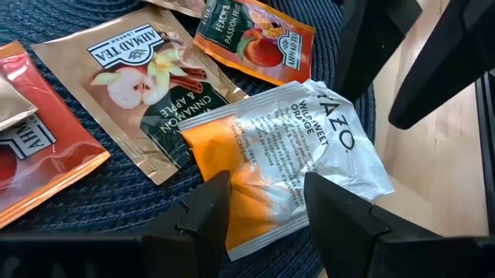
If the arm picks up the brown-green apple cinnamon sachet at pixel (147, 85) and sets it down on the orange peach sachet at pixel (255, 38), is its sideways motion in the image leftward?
No
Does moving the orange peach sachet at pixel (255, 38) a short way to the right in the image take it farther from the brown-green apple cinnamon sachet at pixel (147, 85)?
Yes
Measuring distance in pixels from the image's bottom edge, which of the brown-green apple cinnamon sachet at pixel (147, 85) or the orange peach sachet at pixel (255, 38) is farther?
The orange peach sachet
